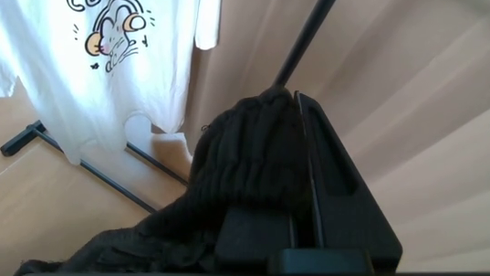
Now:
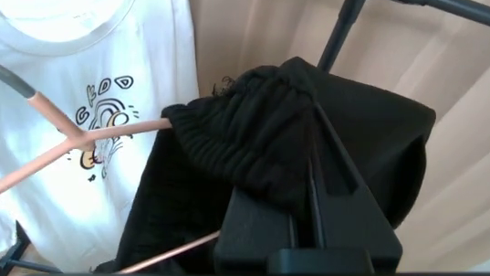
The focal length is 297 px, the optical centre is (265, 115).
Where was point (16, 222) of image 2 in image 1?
[18, 78]
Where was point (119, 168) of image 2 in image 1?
[131, 74]
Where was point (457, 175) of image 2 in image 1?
[467, 201]
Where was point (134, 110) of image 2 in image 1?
[151, 16]
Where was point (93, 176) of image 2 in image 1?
[96, 65]
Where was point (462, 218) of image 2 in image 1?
[459, 251]
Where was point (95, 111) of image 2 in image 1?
[109, 1]
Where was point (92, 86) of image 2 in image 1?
out of view
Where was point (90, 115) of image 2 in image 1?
[102, 2]
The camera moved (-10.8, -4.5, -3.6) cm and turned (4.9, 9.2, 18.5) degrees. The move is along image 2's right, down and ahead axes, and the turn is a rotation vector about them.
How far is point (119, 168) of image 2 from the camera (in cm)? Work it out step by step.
In image 1: (131, 74)
Lens distortion: small
Corrected for the turn = (131, 74) rotated by (-4.9, -9.2, -18.5) degrees = (67, 153)
Disparity in x = 67 - 119 = -52 px
Pixels from centre = 67 - 265 = -198 px
Depth = (focal length * move right - pixels from centre * move ahead) / disparity = (297 * (-10.8) - (-198) * (-3.6)) / (-52) = (-3207.6 - 712.8) / (-52) = -3920.4 / (-52) = 75.4 cm
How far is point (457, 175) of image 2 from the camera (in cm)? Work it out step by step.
In image 1: (467, 201)
Lens distortion: small
Corrected for the turn = (467, 201) rotated by (-4.9, -9.2, -18.5) degrees = (426, 162)
Disparity in x = 426 - 457 = -31 px
Pixels from centre = 426 - 265 = 161 px
Depth = (focal length * move right - pixels from centre * move ahead) / disparity = (297 * (-10.8) - 161 * (-3.6)) / (-31) = (-3207.6 - (-579.6)) / (-31) = -2628 / (-31) = 84.8 cm
